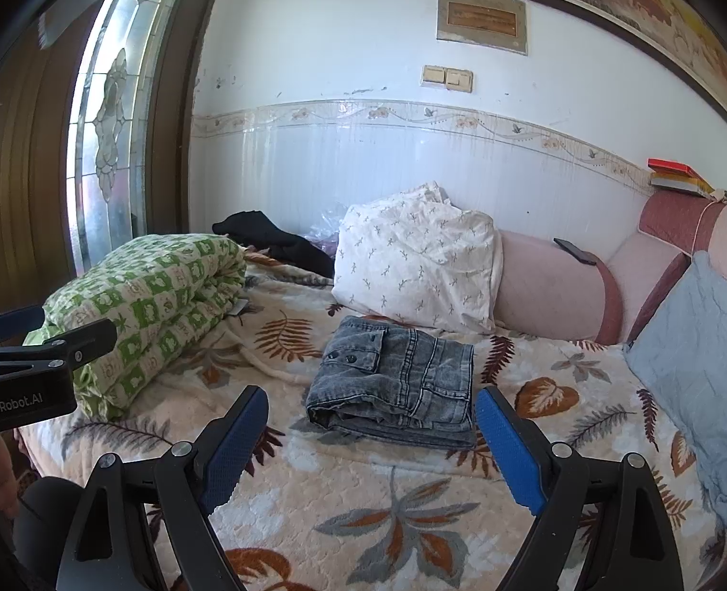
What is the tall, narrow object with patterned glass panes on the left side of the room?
It is a decorative leaded-glass window.

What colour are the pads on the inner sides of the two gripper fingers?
Blue

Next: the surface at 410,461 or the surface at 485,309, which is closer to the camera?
The surface at 410,461

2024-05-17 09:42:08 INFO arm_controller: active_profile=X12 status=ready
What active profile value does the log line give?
The log line gives the active profile as X12.

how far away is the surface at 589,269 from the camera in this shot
Approx. 66 cm

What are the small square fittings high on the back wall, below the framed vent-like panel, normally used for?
Switching lights on and off

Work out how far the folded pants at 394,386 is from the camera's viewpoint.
Approx. 35 cm

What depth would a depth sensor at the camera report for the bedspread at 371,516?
Approx. 24 cm

